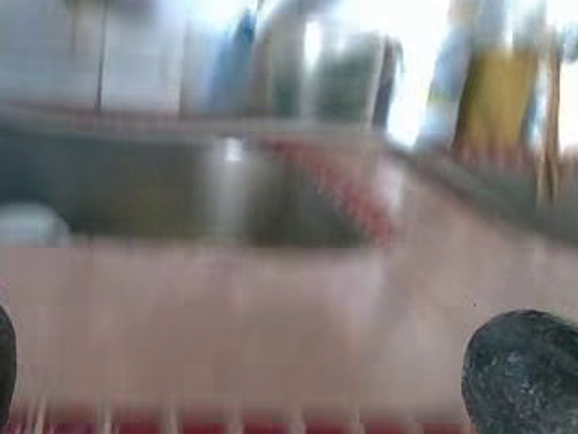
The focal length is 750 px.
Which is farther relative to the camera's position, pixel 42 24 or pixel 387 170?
pixel 42 24

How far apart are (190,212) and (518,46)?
37.9 centimetres

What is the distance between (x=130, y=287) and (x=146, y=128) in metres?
0.356

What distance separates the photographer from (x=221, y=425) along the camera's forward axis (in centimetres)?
23.3

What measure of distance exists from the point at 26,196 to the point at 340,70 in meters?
0.299

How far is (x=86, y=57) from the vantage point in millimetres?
707

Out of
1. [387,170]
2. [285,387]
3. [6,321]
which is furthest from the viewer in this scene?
[387,170]

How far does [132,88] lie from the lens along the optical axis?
0.726 metres

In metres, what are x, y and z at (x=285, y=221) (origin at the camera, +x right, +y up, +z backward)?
(-0.004, -0.005, -0.633)

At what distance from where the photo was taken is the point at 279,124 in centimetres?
67.7

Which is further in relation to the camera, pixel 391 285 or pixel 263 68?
pixel 263 68

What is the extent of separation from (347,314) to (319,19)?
494 mm

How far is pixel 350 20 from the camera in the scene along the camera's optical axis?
769mm

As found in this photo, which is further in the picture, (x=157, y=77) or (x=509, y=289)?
(x=157, y=77)

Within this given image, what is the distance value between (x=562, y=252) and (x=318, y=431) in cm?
27.1

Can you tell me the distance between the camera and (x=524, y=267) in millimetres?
424

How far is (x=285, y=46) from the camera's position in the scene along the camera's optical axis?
65.7cm

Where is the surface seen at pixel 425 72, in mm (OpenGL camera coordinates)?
(123, 131, -702)

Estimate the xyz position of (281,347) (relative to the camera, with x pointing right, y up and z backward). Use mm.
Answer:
(-3, -52, -290)

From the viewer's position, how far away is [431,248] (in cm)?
43.2

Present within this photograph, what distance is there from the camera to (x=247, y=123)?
0.696 metres

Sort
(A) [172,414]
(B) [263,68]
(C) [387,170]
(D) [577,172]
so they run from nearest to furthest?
(A) [172,414]
(C) [387,170]
(B) [263,68]
(D) [577,172]
